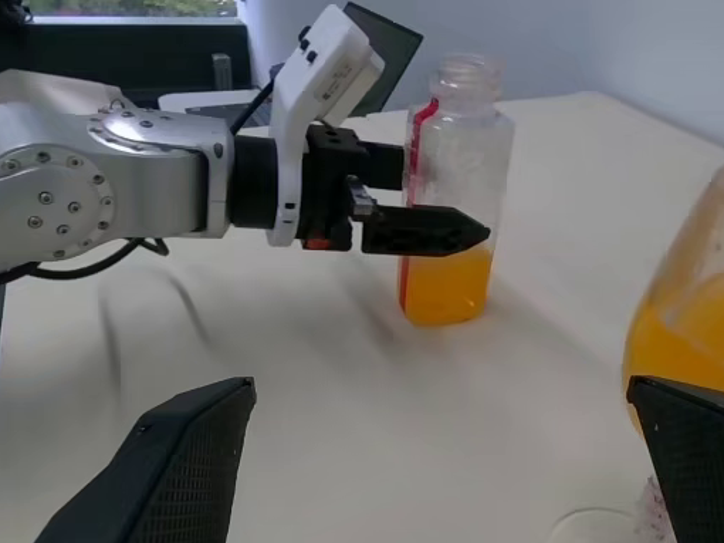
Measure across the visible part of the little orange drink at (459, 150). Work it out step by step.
Physical size ≈ 15.8 cm
Edges: (445, 322), (467, 55)
Size in pixels = sqrt((467 - 445)^2 + (322 - 55)^2) = 268 px
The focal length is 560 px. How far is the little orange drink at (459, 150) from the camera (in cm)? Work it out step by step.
Distance = focal length * physical size / size in pixels = 560 * 15.8 / 268 = 33.0 cm
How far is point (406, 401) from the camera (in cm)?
31.5
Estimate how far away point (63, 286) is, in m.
0.382
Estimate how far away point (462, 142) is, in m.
0.299
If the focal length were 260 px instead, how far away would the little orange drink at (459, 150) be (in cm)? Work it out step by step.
Distance = focal length * physical size / size in pixels = 260 * 15.8 / 268 = 15.3 cm
